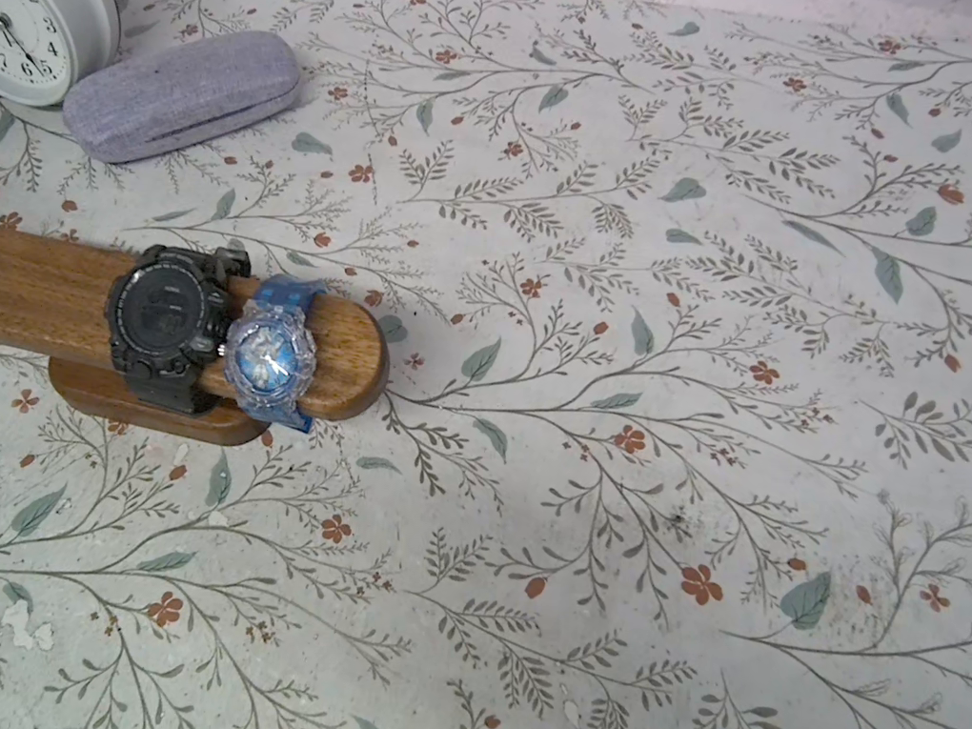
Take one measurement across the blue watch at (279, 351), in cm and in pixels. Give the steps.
True size ≈ 3.7 cm
Edges: (225, 347), (315, 355)
Size in the image = √((315 - 225)² + (355 - 347)²) = 90 px
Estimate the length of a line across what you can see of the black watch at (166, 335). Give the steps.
True size ≈ 6.5 cm
Edges: (149, 403), (188, 250)
Size in the image = √((188 - 149)² + (403 - 250)²) = 158 px
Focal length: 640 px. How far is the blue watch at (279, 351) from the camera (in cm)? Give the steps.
Distance from the camera = focal length × true size / size in the image = 640 × 3.7 / 90 = 26.3 cm
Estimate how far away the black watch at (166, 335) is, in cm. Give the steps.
Distance from the camera = focal length × true size / size in the image = 640 × 6.5 / 158 = 26.3 cm
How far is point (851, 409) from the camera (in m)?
0.353
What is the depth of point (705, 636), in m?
0.300
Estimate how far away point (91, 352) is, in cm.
28.6
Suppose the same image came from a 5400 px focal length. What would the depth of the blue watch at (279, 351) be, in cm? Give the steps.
Distance from the camera = focal length × true size / size in the image = 5400 × 3.7 / 90 = 222.0 cm
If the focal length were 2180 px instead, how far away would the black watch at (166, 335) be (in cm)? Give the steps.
Distance from the camera = focal length × true size / size in the image = 2180 × 6.5 / 158 = 89.7 cm
